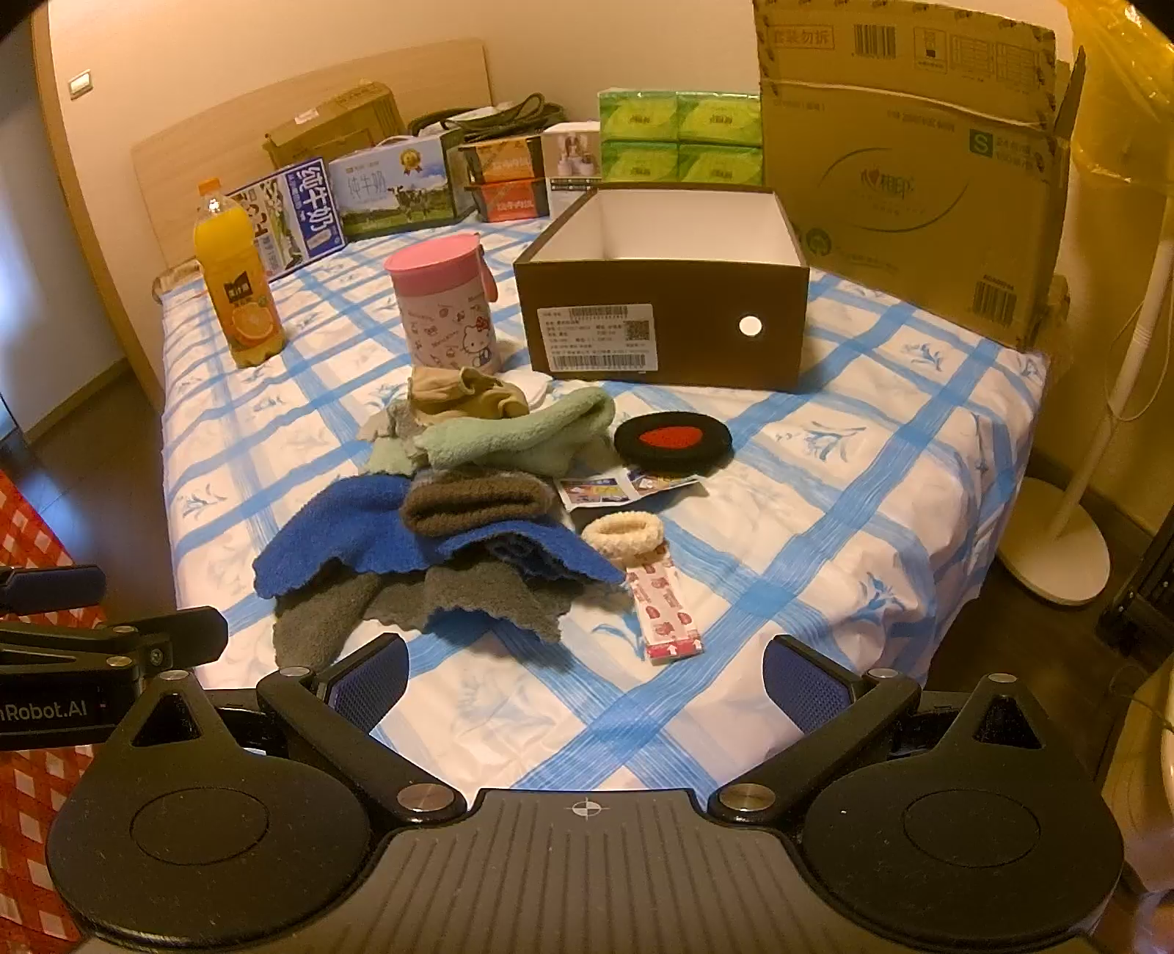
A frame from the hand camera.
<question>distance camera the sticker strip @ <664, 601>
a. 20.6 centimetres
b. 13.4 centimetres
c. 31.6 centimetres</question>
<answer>c</answer>
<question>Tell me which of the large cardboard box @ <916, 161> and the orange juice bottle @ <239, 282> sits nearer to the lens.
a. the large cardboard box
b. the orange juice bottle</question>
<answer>a</answer>
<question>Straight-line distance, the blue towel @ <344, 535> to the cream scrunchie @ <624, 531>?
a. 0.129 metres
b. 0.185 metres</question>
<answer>b</answer>
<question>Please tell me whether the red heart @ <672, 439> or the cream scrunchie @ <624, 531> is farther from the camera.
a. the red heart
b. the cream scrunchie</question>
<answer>a</answer>
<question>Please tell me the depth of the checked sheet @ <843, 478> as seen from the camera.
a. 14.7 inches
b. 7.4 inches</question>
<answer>a</answer>
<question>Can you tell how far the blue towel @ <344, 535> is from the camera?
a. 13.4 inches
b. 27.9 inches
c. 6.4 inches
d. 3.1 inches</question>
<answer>a</answer>
